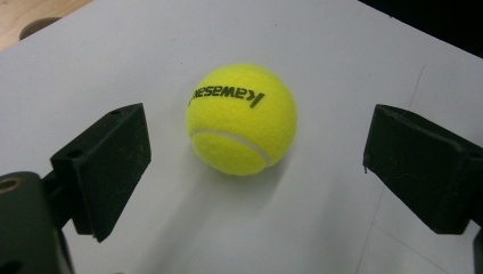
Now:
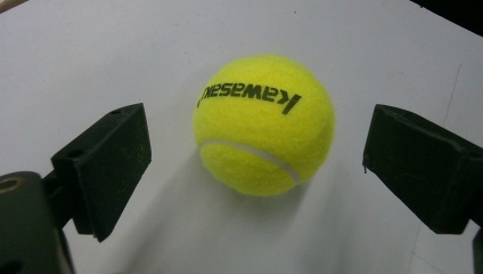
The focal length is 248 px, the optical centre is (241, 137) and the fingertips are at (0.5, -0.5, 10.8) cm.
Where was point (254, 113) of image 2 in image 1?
[229, 107]
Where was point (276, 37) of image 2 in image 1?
[259, 47]
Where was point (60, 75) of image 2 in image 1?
[79, 85]
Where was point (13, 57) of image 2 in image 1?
[40, 72]
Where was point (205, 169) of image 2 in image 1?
[196, 155]
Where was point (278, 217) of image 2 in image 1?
[258, 195]
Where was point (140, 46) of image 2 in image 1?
[143, 59]
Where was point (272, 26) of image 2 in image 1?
[256, 38]
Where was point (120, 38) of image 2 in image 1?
[126, 53]
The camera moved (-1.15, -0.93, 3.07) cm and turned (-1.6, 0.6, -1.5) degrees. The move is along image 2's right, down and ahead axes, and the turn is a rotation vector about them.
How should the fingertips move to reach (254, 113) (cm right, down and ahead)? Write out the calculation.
In image 1: (229, 107)
Lens distortion: small
With the camera's turn undone = (229, 107) rotated by (1.6, -0.6, 1.5) degrees = (227, 100)
Parallax in x = 227 - 254 = -27 px
Pixels from centre = 227 - 241 = -14 px
Depth = (focal length * move right - pixels from centre * move ahead) / parallax = (248 * (-1.15) - (-14) * 3.07) / (-27) = (-285.2 - (-42.98)) / (-27) = -242.22 / (-27) = 9.0 cm
Right of the camera = (x - centre x) * depth / focal length = (254 - 241) * 9.0 / 248 = 0.5 cm
Down from the camera = (y - centre y) * depth / focal length = (113 - 137) * 9.0 / 248 = -0.9 cm
From the fingertips = (right, down, depth) - fingertips = (0.5, -0.9, 9.0) - (0.5, -0.5, 10.8) = (0.0, -0.4, -1.8) cm
Would closing now pinch that exact spot? yes
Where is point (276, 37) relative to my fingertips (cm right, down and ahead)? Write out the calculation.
In image 1: (259, 47)
Lens distortion: small
With the camera's turn undone = (259, 47) rotated by (1.6, -0.6, 1.5) degrees = (259, 40)
Parallax in x = 259 - 276 = -17 px
Pixels from centre = 259 - 241 = 18 px
Depth = (focal length * move right - pixels from centre * move ahead) / parallax = (248 * (-1.15) - 18 * 3.07) / (-17) = (-285.2 - 55.26) / (-17) = -340.46 / (-17) = 20.0 cm
Right of the camera = (x - centre x) * depth / focal length = (276 - 241) * 20.0 / 248 = 2.8 cm
Down from the camera = (y - centre y) * depth / focal length = (37 - 137) * 20.0 / 248 = -8.1 cm
From the fingertips = (right, down, depth) - fingertips = (2.8, -8.1, 20.0) - (0.5, -0.5, 10.8) = (2.3, -7.6, 9.2) cm
Would closing now pinch that exact spot? no
